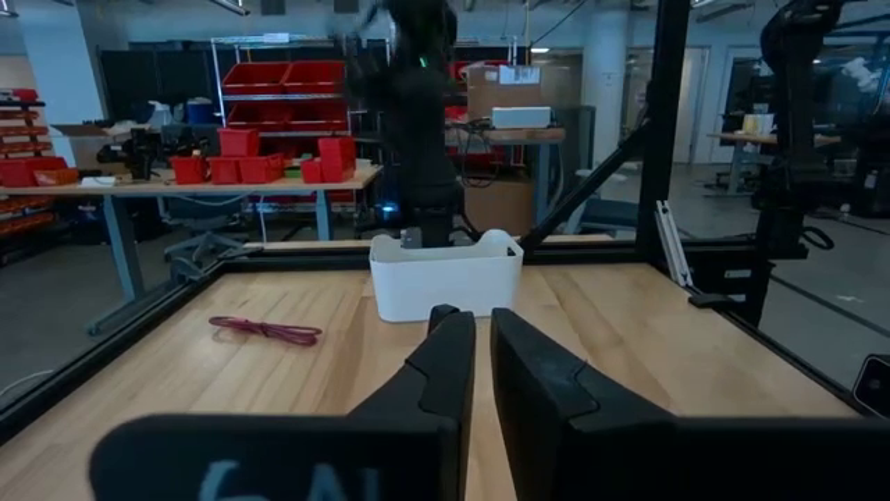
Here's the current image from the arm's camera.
Locate any tray and estimate the distance from the camera (meters). Don't guess: give 'absent' if it isn't shown. (445, 272), 0.550 meters
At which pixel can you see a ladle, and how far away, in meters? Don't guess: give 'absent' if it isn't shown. absent
